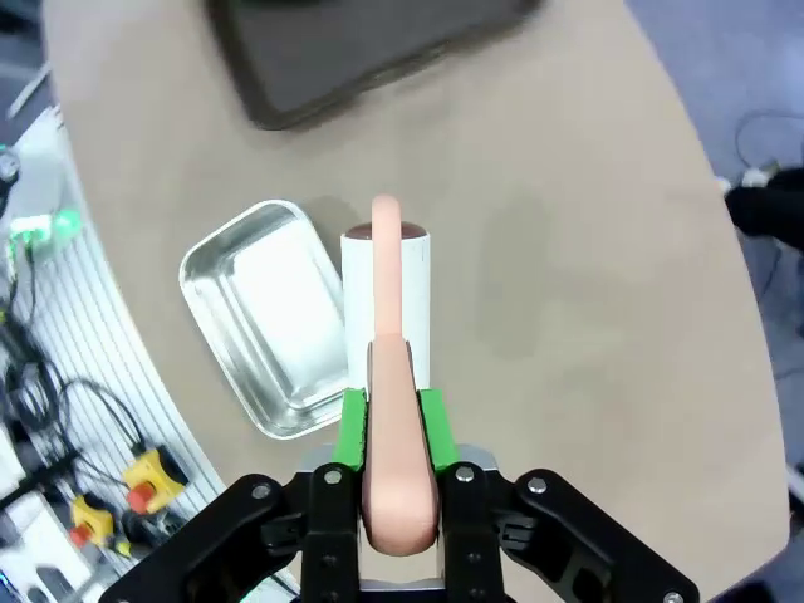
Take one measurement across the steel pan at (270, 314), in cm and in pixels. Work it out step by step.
True span ~ 18.6 cm
Edges: (227, 222), (332, 422)
Span in the image = sqrt((332 - 227)**2 + (422 - 222)**2) = 226 px
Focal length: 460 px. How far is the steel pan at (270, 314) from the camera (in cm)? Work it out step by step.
Distance from the camera = focal length * true span / span in the image = 460 * 18.6 / 226 = 37.9 cm
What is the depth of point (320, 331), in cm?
41.2
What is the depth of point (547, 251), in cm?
37.9
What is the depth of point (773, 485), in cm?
38.8
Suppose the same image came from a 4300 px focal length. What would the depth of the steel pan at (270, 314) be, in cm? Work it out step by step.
Distance from the camera = focal length * true span / span in the image = 4300 * 18.6 / 226 = 353.9 cm
